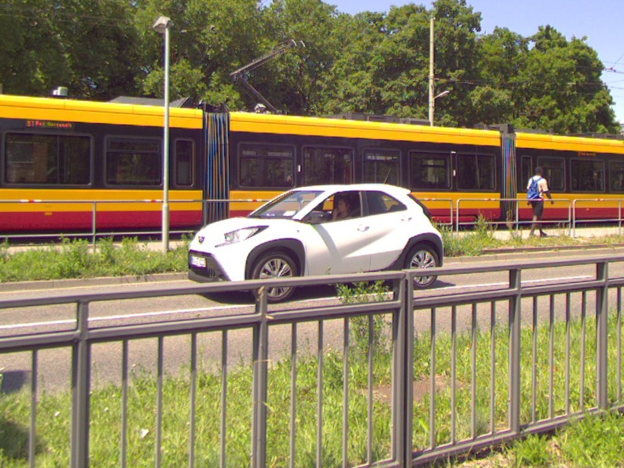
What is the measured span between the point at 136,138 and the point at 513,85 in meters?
48.1

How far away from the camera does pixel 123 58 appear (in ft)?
198

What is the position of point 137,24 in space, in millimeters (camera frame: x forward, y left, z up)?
(55413, 14969, 17239)

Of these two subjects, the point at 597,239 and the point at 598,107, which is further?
the point at 598,107

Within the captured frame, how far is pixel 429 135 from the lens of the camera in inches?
851

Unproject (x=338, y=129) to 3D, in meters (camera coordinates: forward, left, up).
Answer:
(19.82, -0.80, 3.05)

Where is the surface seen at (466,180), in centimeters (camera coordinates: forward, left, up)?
(2279, -534, 181)

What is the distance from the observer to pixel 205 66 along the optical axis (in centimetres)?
6850

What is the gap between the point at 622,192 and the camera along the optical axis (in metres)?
26.9

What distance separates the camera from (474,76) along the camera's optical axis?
167 feet

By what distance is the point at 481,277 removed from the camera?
34.3ft

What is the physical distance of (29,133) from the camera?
57.3 feet

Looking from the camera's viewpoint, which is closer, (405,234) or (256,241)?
(256,241)

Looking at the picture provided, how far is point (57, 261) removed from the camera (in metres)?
10.2

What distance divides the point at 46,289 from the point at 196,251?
7.59ft

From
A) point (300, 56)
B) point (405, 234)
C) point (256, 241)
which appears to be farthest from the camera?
point (300, 56)

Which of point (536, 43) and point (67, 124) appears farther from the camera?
point (536, 43)

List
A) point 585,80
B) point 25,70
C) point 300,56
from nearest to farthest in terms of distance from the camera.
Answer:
point 25,70 < point 585,80 < point 300,56

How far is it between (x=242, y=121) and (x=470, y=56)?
40251mm

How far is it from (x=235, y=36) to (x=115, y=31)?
47.0 ft

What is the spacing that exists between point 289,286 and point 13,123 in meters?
9.49

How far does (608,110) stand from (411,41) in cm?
2543

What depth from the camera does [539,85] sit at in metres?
55.0
